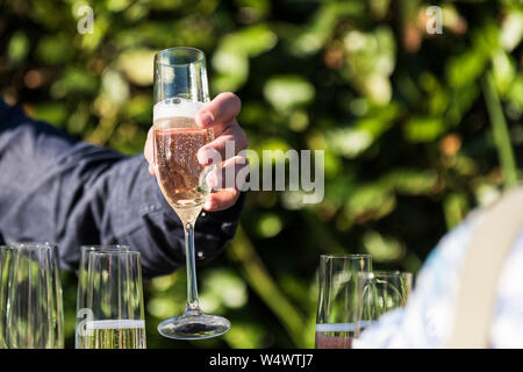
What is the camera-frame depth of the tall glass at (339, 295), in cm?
117.5
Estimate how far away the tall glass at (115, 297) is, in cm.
110.7
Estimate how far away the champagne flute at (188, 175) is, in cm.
117.9
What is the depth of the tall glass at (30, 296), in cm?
109.8
